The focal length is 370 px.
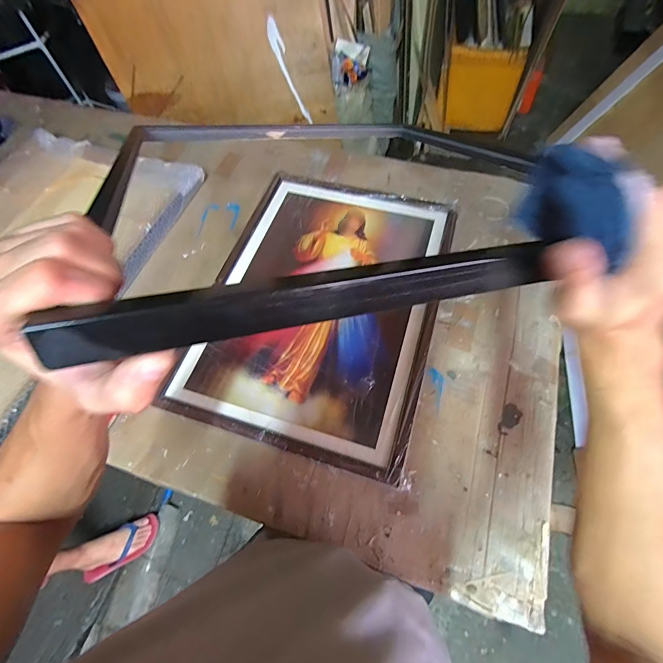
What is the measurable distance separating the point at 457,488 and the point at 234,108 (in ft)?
5.13

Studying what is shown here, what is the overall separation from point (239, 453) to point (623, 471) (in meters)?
0.55

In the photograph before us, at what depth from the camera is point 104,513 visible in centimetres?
135.3

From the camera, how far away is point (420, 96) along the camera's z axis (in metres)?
2.09

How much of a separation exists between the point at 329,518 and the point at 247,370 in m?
0.30

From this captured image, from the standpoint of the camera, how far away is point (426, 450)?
63.9 centimetres

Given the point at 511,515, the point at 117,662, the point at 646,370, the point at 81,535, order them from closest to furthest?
the point at 117,662
the point at 646,370
the point at 511,515
the point at 81,535

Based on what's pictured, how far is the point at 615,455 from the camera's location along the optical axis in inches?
9.93

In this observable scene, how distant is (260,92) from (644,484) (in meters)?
1.67

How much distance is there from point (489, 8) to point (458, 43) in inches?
7.53

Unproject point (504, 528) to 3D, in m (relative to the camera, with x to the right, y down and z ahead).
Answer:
(0.267, 0.303, 0.573)

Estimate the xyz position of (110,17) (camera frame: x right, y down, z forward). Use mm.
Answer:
(-739, -1050, 1245)

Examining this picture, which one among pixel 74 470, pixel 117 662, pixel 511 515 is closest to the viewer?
pixel 117 662

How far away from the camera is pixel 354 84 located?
147.3cm

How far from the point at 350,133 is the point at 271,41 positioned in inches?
36.29

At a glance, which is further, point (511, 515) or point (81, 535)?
point (81, 535)

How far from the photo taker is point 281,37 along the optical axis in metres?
1.33

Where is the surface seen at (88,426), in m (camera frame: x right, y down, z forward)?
(-0.174, 0.069, 0.267)

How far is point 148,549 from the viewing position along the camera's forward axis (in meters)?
1.27

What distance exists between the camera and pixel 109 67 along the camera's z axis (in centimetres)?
137.1

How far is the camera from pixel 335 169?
39.87 inches

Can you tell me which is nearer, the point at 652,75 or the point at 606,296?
the point at 606,296

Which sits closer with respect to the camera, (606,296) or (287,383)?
(606,296)
